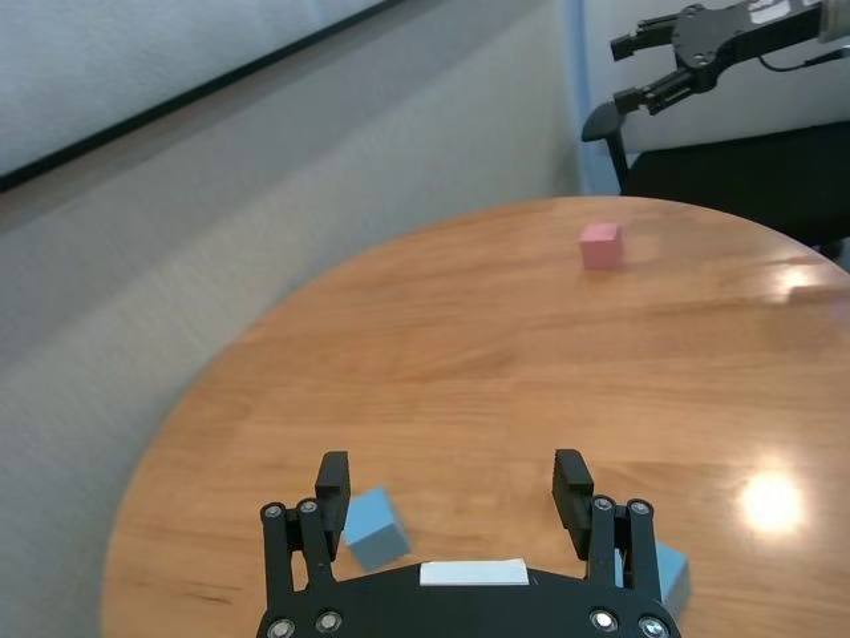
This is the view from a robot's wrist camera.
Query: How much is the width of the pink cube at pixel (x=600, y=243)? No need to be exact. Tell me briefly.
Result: It's about 35 millimeters across.
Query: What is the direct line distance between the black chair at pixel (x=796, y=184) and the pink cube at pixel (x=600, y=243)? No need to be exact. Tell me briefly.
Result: My estimate is 889 millimeters.
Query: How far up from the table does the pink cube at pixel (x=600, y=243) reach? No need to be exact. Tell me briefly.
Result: I'd say 31 millimeters.
